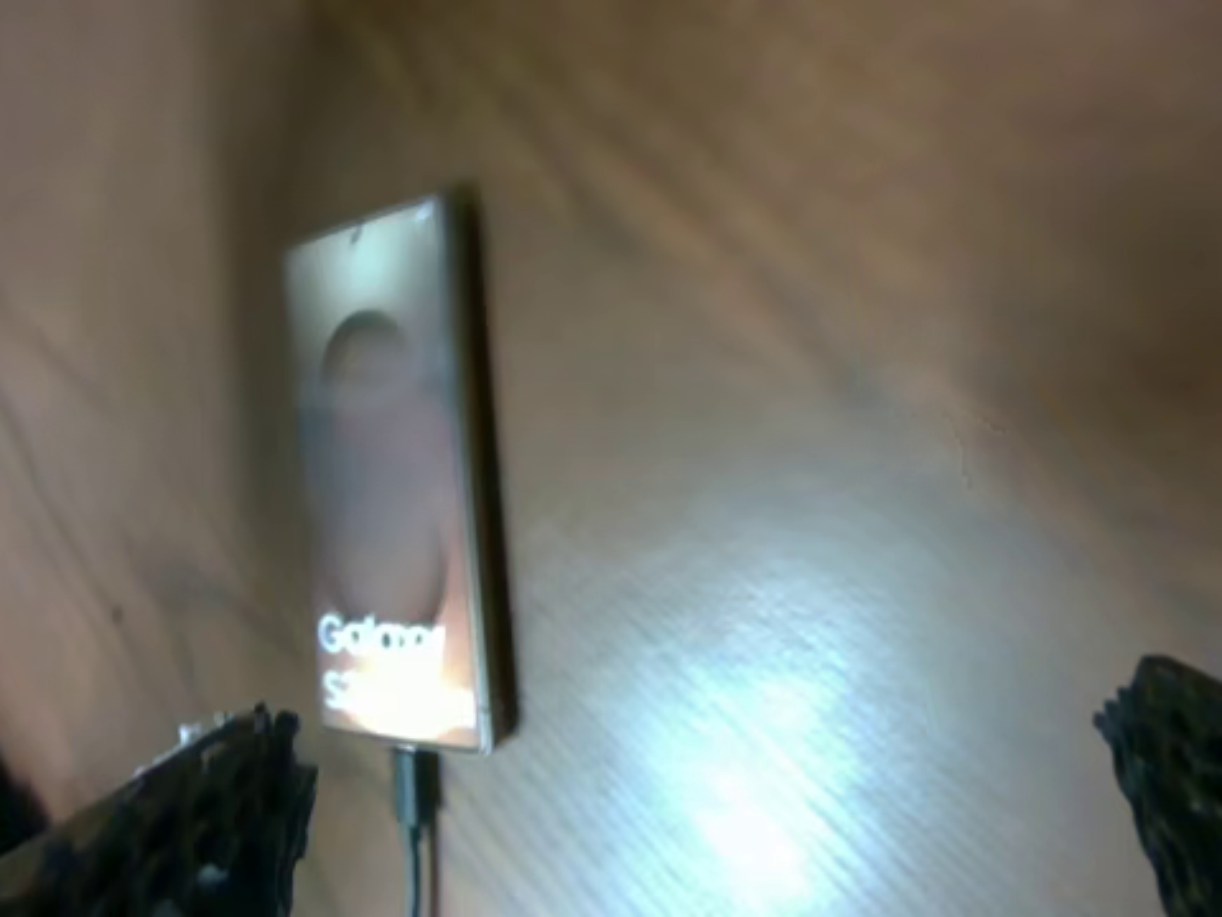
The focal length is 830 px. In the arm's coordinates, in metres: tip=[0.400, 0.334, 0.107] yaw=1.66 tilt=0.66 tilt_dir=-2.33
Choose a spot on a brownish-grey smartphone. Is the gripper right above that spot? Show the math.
Brownish-grey smartphone: at (380, 278)
Where the gripper would land: (886, 629)
Offset right in the picture ≈ -0.148 m
Offset up in the picture ≈ 0.095 m
Picture right, in the arm's axes = (cos(yaw), sin(yaw)) = (cos(1.66), sin(1.66)) = (-0.089, 0.996)
Picture up, in the arm's axes = (-sin(yaw), cos(yaw)) = (-0.996, -0.089)
Move = offset right × picture right + offset up × picture up = -0.148 × (-0.089, 0.996) + 0.095 × (-0.996, -0.089) = (-0.081, -0.156) m
New position = tip + move = (0.400, 0.334) + (-0.081, -0.156) = (0.319, 0.178) m
Length of the move = √((-0.081)² + (-0.156)²) = 0.176 m
Lined up (within 0.02 m)? 0.176 ≥ 0.02, so no
